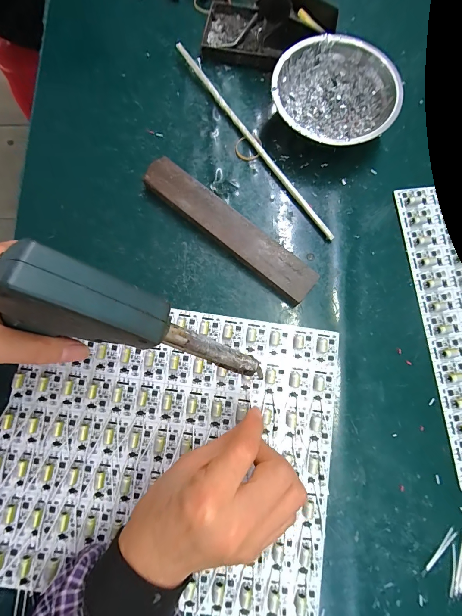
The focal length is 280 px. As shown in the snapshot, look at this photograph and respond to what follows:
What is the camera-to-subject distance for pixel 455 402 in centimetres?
25.9

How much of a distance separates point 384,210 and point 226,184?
0.168 meters

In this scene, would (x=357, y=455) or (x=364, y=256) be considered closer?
(x=357, y=455)

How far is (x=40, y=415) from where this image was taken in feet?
0.839

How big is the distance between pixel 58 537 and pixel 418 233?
430 millimetres

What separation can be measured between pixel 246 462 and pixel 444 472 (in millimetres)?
198

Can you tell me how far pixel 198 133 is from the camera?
12.06 inches

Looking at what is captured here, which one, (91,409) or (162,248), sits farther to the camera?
(162,248)

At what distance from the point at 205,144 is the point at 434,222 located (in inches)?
9.88

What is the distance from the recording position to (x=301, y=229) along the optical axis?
0.961 feet

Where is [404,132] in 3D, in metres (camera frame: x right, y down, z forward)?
(0.190, -0.192, 0.311)

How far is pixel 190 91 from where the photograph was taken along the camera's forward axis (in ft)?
1.029

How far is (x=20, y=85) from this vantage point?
28.81 inches

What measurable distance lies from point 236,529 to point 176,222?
0.845 feet

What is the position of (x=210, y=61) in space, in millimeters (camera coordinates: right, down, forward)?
(-22, -273, 315)

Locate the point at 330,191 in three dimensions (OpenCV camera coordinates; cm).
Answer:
(10.4, -12.2, 29.9)

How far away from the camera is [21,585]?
23.0cm

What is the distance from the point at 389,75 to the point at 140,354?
1.200ft

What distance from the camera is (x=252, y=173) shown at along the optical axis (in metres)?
0.299

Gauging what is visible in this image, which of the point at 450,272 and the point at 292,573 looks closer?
the point at 292,573

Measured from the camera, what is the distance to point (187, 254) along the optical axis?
286 millimetres
